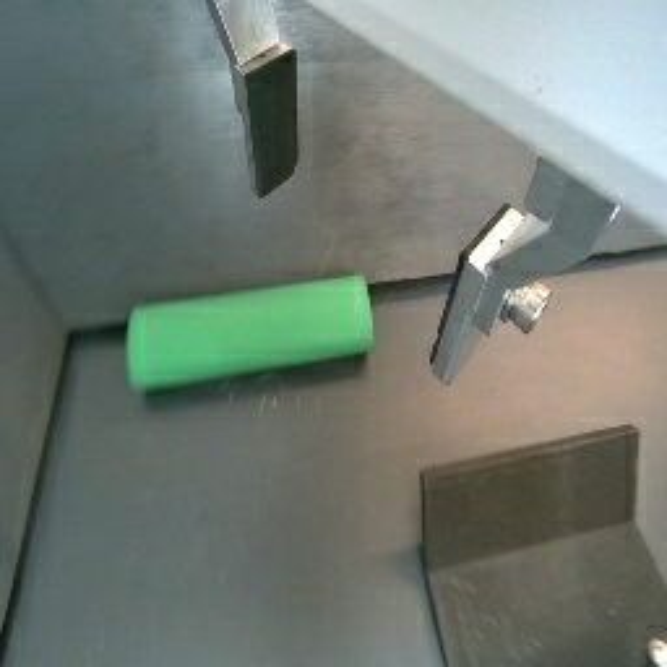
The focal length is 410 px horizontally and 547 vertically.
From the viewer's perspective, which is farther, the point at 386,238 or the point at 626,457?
the point at 386,238

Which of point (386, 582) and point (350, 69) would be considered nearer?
point (386, 582)

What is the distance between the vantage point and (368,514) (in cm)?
22.7

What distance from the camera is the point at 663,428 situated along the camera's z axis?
0.838 feet

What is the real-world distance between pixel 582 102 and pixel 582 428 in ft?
0.80

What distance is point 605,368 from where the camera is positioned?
276 millimetres

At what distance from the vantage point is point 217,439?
248 millimetres

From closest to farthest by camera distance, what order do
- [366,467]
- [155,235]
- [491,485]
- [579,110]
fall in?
[579,110] → [491,485] → [366,467] → [155,235]

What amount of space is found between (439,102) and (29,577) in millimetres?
332

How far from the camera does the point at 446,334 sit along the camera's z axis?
12.4cm

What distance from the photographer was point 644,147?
0.06 m

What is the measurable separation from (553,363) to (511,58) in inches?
10.03

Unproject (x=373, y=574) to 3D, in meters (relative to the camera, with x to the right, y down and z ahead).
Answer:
(0.025, 0.093, 0.213)

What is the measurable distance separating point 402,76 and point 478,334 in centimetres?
21.5

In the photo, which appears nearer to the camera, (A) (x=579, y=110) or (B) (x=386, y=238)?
(A) (x=579, y=110)

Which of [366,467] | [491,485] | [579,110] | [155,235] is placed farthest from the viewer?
[155,235]

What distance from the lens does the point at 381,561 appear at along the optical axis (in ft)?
0.71

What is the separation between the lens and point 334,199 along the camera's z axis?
0.29 meters

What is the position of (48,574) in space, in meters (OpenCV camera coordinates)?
(-0.144, 0.093, 0.209)

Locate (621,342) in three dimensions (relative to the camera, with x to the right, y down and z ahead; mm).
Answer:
(210, 3, 287)

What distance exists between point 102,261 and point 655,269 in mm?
415

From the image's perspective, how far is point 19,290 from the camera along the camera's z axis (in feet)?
0.84

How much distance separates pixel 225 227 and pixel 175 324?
0.206ft
